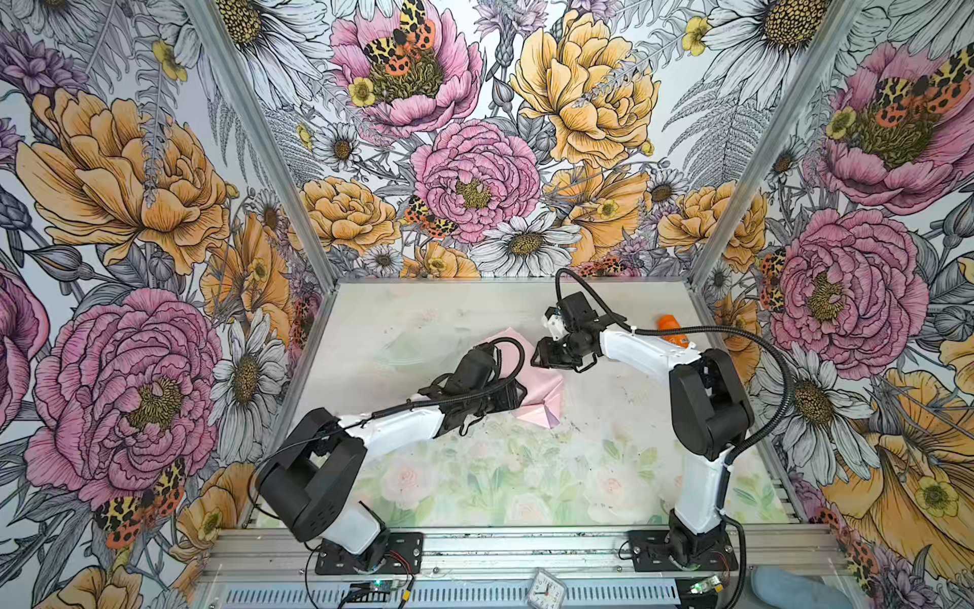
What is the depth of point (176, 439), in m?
0.678
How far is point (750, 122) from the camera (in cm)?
92.0
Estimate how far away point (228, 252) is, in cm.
81.6
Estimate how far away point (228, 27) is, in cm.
76.8
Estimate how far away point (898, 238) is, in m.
0.656
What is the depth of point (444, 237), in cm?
116.9
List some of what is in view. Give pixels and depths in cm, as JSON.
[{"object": "blue grey cloth", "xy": [772, 587], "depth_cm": 69.6}, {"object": "aluminium front rail", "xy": [452, 555], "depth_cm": 76.5}, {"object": "small white clock", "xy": [545, 590], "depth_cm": 69.6}]
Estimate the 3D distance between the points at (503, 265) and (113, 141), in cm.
90.2
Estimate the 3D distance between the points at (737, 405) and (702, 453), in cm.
8.3
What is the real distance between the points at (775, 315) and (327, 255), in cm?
126.0
